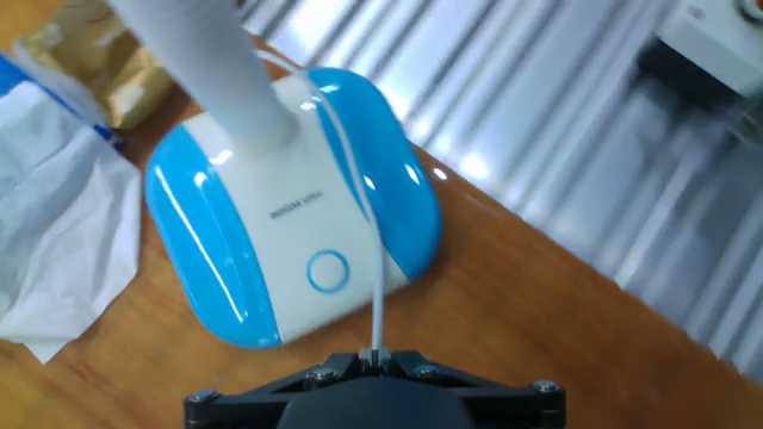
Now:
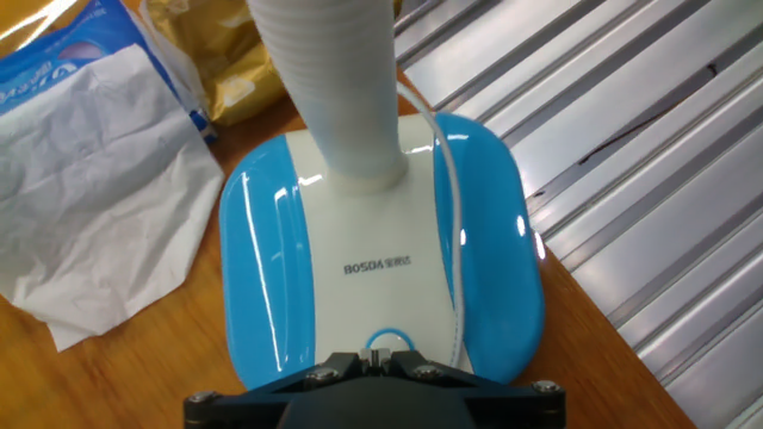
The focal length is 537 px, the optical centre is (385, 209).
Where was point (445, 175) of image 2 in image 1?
[329, 119]
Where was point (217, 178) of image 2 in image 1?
[136, 176]
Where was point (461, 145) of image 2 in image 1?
[335, 93]
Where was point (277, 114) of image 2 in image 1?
[170, 108]
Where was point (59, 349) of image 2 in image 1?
[43, 362]
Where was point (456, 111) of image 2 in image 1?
[325, 65]
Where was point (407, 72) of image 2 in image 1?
[273, 42]
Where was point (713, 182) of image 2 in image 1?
[540, 68]
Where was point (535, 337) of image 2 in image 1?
[436, 225]
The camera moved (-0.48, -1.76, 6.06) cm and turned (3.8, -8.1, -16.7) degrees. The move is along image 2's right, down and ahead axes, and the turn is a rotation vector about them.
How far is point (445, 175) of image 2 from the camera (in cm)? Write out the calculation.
Match in image 1: (329, 119)
Lens distortion: small
With the camera's turn undone = (329, 119) rotated by (-3.8, 8.1, 16.7) degrees = (427, 154)
Shift in y = 154 - 175 = -21 px
Pixels from centre = 154 - 209 = -55 px
Depth = (focal length * move down - pixels from centre * move ahead) / shift = (537 * (-1.76) - (-55) * 6.06) / (-21) = (-945.12 - (-333.3)) / (-21) = -611.82 / (-21) = 29.1 cm
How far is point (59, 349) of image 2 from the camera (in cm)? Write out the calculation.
Match in image 1: (43, 362)
Lens distortion: small
With the camera's turn undone = (43, 362) rotated by (-3.8, 8.1, 16.7) degrees = (105, 299)
Shift in y = 299 - 349 = -50 px
Pixels from centre = 299 - 209 = 90 px
Depth = (focal length * move down - pixels from centre * move ahead) / shift = (537 * (-1.76) - 90 * 6.06) / (-50) = (-945.12 - 545.4) / (-50) = -1490.52 / (-50) = 29.8 cm
